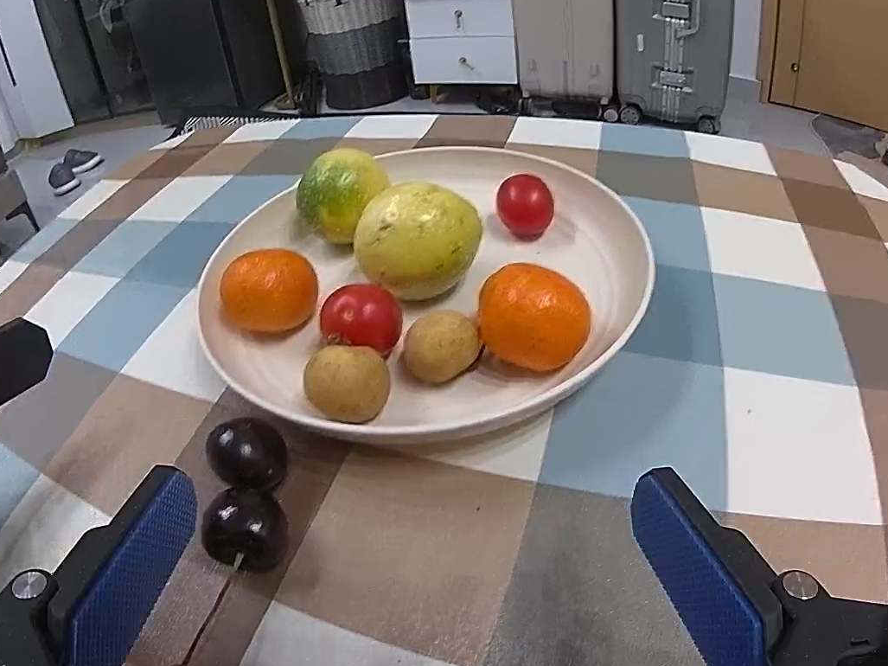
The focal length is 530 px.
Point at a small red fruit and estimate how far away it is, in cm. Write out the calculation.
Location: (362, 315)
Edge pixels: (323, 306), (401, 326)
Apparent span = √((401 - 323)² + (326 - 306)²) = 81 px
Physical span ≈ 2.8 cm
Depth = focal length · physical span / apparent span = 530 · 2.8 / 81 = 18.3 cm
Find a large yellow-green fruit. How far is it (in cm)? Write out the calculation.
Location: (415, 237)
Edge pixels: (366, 207), (466, 270)
Apparent span = √((466 - 366)² + (270 - 207)²) = 118 px
Physical span ≈ 4.4 cm
Depth = focal length · physical span / apparent span = 530 · 4.4 / 118 = 19.8 cm
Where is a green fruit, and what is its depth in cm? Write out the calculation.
Location: (338, 182)
Edge pixels: (313, 228), (365, 152)
Apparent span = √((365 - 313)² + (228 - 152)²) = 92 px
Physical span ≈ 4.3 cm
Depth = focal length · physical span / apparent span = 530 · 4.3 / 92 = 24.8 cm
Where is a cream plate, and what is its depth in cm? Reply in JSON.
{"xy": [597, 240], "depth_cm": 22.2}
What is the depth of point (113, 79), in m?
2.067
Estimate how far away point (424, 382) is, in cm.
18.4
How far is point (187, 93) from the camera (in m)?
1.850
